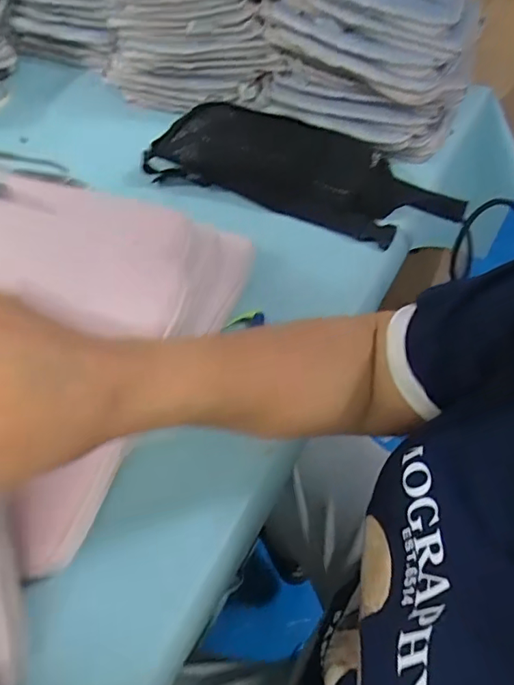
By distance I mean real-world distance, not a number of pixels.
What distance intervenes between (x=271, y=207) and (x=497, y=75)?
51.8cm

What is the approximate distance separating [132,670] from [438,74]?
661mm

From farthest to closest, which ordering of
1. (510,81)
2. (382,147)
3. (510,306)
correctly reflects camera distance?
(510,81)
(382,147)
(510,306)

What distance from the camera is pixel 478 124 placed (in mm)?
771

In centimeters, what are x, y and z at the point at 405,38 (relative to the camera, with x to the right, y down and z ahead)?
(18.1, -37.0, 64.8)

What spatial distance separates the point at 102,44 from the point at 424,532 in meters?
0.853

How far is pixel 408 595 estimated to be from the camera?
0.801 feet

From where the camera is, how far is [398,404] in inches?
13.63

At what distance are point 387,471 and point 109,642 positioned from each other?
205 millimetres

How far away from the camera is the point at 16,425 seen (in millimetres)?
180

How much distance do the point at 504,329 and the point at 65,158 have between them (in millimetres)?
687

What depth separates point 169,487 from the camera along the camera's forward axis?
369 mm

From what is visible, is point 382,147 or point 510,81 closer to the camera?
point 382,147

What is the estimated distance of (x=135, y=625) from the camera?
1.125 ft

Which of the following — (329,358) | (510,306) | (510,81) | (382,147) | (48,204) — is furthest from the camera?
(510,81)

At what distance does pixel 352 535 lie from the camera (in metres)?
0.530

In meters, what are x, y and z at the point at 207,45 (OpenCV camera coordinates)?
(-0.064, -0.382, 0.684)

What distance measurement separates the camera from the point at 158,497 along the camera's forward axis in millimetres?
365

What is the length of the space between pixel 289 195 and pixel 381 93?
194 millimetres

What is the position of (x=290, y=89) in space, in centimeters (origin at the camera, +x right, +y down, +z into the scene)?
(4.3, -32.5, 68.2)

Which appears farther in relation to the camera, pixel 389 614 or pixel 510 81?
pixel 510 81

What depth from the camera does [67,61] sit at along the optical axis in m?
0.846
